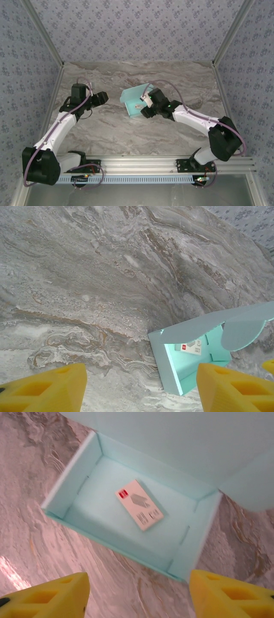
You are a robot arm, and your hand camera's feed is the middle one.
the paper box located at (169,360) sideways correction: 4 cm to the right
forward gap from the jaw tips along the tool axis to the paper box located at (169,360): 13 cm
